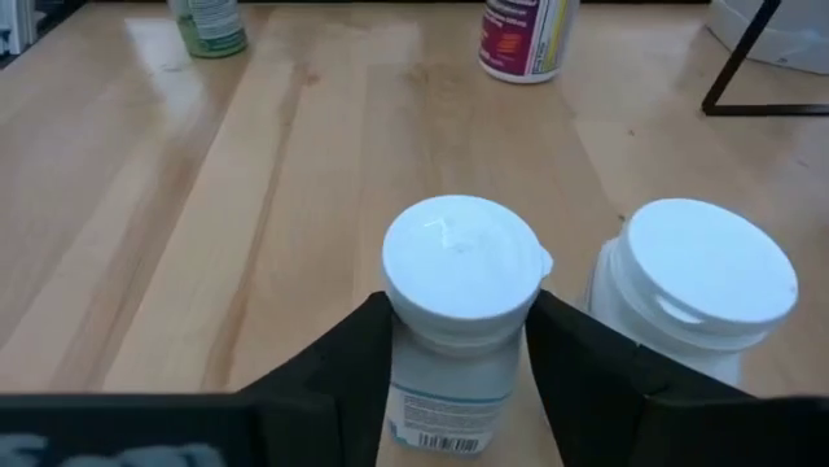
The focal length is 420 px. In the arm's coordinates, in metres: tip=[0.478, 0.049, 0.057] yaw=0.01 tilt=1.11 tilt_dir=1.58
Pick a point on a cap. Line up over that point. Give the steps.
Cap: pixel (463, 260)
Going straight down, the gripper lands at: (456, 308)
Offset right in the picture ≈ 0.001 m
Offset up in the picture ≈ 0.004 m
Picture right, in the arm's axes = (cos(yaw), sin(yaw)) = (cos(0.01), sin(0.01)) = (1.000, 0.010)
Picture up, in the arm's axes = (-sin(yaw), cos(yaw)) = (-0.010, 1.000)
Move = offset right × picture right + offset up × picture up = 0.001 × (1.000, 0.010) + 0.004 × (-0.010, 1.000) = (0.001, 0.004) m
New position = tip + move = (0.478, 0.049) + (0.001, 0.004) = (0.479, 0.053) m
Length of the move = √(0.001² + 0.004²) = 0.004 m
Lined up to begin with (within 0.02 m)? 0.004 < 0.02, so yes
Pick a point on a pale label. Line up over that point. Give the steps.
Pale label: pixel (448, 415)
Going straight down, the gripper lands at: (456, 308)
Offset right in the picture ≈ -0.001 m
Offset up in the picture ≈ -0.018 m
Picture right, in the arm's axes = (cos(yaw), sin(yaw)) = (cos(0.01), sin(0.01)) = (1.000, 0.010)
Picture up, in the arm's axes = (-sin(yaw), cos(yaw)) = (-0.010, 1.000)
Move = offset right × picture right + offset up × picture up = -0.001 × (1.000, 0.010) + (-0.018) × (-0.010, 1.000) = (-0.001, -0.018) m
New position = tip + move = (0.478, 0.049) + (-0.001, -0.018) = (0.477, 0.031) m
Length of the move = √((-0.001)² + (-0.018)²) = 0.018 m
Lined up to begin with (within 0.02 m)? 0.018 < 0.02, so yes
